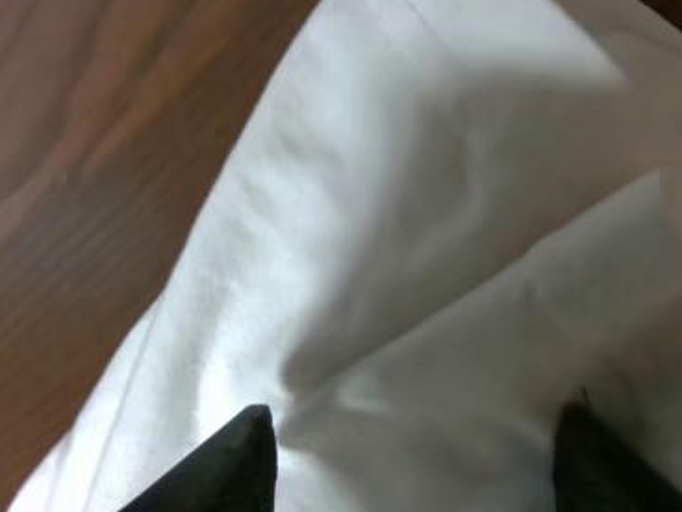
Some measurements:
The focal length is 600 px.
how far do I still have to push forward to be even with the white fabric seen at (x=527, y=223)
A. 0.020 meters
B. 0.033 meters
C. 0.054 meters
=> A
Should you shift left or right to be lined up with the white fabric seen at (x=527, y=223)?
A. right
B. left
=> A
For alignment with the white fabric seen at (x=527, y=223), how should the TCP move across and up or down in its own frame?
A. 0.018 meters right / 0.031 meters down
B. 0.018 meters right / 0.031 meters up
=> B
